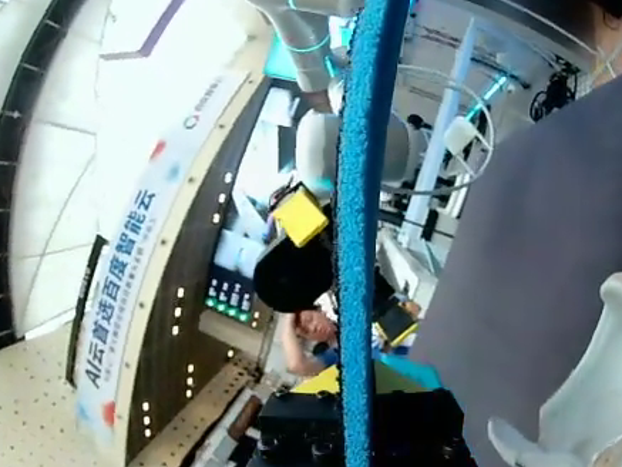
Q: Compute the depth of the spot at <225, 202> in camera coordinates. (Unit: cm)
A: 710.8 centimetres.
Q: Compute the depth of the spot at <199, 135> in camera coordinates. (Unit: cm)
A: 635.1 centimetres.
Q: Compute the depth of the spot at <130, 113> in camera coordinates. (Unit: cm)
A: 509.4 centimetres.
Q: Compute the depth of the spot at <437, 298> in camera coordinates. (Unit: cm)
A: 88.2 centimetres.
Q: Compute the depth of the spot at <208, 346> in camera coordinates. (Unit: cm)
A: 734.3 centimetres.
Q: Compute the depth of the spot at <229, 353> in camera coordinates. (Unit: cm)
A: 771.3 centimetres.
